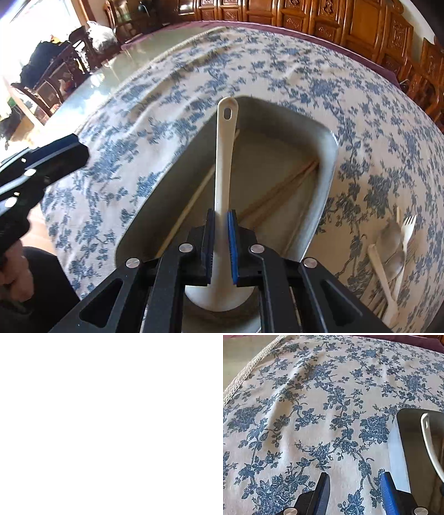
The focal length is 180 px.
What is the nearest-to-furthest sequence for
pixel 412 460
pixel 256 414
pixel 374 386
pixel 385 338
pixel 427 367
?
pixel 412 460 → pixel 256 414 → pixel 374 386 → pixel 427 367 → pixel 385 338

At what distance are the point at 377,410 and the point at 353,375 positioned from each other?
12.6 centimetres

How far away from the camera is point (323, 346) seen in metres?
0.528

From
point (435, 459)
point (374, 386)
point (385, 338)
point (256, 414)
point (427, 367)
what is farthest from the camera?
point (385, 338)

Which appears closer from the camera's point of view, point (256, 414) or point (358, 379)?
point (256, 414)

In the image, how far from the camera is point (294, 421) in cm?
30.2

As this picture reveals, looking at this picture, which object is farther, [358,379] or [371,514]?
[358,379]

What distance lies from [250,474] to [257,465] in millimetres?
19

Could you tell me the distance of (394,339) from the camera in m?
0.971

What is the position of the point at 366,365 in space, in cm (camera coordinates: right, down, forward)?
(8.3, -15.5, 45.4)

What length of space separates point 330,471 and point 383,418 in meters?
0.140

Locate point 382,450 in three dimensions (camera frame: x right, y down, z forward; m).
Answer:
(0.073, 0.038, 0.266)

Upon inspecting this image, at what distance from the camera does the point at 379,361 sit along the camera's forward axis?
1.569ft

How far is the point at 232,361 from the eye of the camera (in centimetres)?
47.4

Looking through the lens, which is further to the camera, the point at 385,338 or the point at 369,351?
the point at 385,338

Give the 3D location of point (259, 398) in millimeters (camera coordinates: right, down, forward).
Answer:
(-150, -52, 344)

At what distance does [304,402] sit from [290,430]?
73 millimetres

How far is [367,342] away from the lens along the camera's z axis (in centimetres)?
58.4

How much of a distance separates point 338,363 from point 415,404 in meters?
0.223

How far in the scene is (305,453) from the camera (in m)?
0.259

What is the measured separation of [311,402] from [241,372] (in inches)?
9.26

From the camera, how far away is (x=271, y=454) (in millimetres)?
254

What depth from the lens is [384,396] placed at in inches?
14.21
